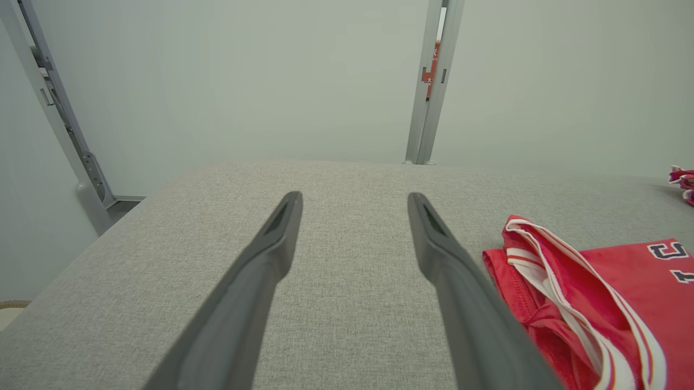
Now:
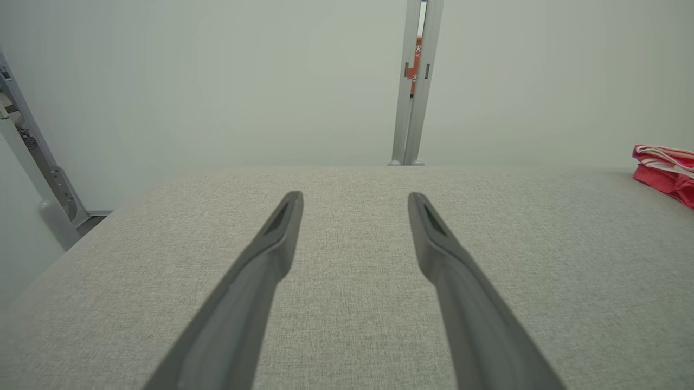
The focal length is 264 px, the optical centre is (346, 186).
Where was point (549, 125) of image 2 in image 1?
[561, 132]
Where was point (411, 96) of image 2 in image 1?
[427, 99]
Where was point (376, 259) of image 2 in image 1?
[393, 244]
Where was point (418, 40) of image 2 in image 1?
[437, 44]
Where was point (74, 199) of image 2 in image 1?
[102, 184]
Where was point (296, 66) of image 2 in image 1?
[318, 67]
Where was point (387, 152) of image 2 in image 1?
[402, 151]
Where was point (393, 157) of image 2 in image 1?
[407, 157]
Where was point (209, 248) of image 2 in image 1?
[244, 227]
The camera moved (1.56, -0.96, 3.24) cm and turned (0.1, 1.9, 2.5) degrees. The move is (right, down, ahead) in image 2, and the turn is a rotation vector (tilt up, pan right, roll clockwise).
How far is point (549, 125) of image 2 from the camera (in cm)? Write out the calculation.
In image 1: (561, 132)
Lens distortion: small
With the camera's turn undone = (561, 132) rotated by (-0.1, -1.9, -2.5) degrees = (544, 125)
Parallax in x = 544 - 549 = -5 px, too small to triangulate
Estimated depth: about 73.2 cm
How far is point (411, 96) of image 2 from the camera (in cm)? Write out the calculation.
In image 1: (427, 99)
Lens distortion: small
With the camera's turn undone = (427, 99) rotated by (-0.1, -1.9, -2.5) degrees = (414, 97)
Parallax in x = 414 - 411 = 3 px, too small to triangulate
Estimated depth: about 68.8 cm
